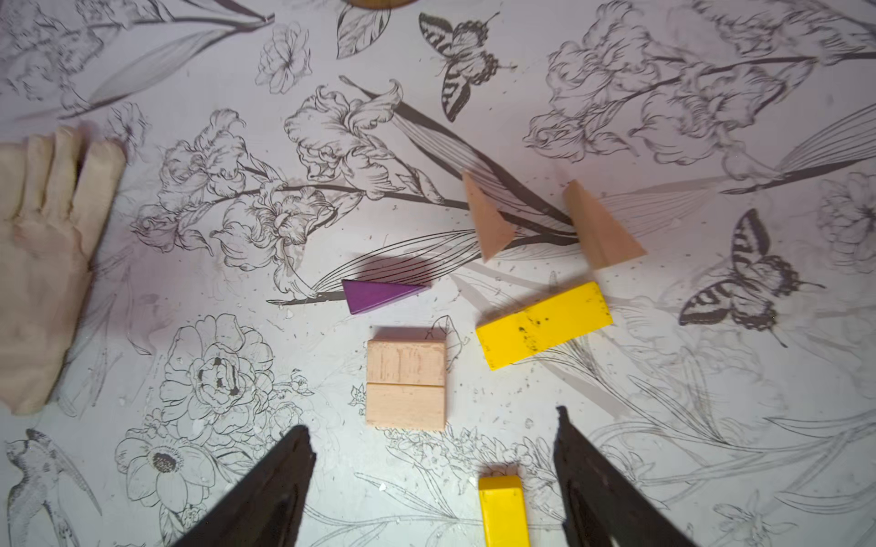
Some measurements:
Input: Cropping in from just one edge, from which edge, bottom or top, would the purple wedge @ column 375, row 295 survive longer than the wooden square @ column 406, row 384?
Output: bottom
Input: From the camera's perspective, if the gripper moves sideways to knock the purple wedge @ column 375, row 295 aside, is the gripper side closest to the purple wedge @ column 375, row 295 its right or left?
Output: left
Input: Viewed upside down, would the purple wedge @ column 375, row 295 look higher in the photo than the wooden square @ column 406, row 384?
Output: no
